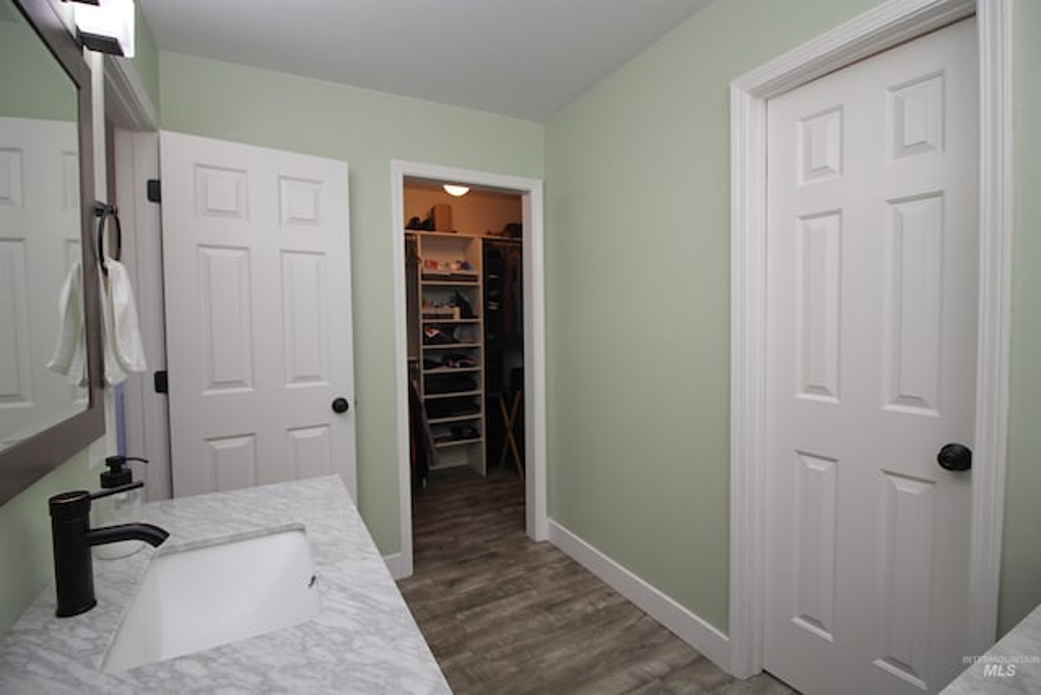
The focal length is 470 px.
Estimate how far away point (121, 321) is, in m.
1.149
